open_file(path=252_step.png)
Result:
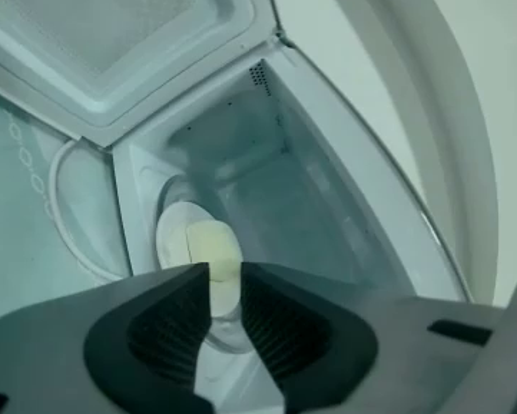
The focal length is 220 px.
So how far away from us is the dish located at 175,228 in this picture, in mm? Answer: ~209mm
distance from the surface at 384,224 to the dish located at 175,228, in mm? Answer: ~181mm
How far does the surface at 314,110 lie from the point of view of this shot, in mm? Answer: ~169mm
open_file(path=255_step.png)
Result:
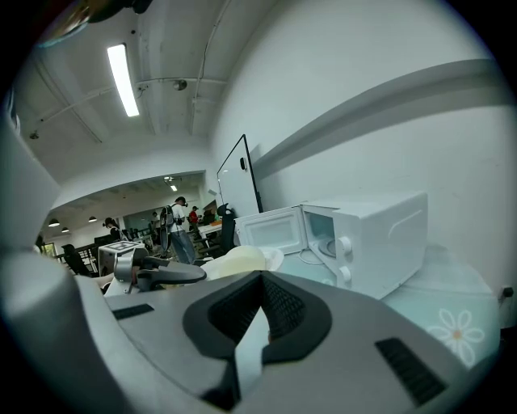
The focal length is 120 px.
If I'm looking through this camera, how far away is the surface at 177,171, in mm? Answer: ~2515mm
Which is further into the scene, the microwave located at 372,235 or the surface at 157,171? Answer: the surface at 157,171
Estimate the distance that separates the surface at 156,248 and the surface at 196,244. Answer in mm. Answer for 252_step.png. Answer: ~45mm
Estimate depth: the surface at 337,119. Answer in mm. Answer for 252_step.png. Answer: ~163mm
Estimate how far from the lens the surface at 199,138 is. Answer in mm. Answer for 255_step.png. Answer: ~2782mm
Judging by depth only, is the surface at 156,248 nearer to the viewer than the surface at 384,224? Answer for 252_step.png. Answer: no
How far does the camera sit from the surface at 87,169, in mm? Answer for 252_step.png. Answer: ~191mm
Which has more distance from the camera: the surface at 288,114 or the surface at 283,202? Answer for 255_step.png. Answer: the surface at 283,202
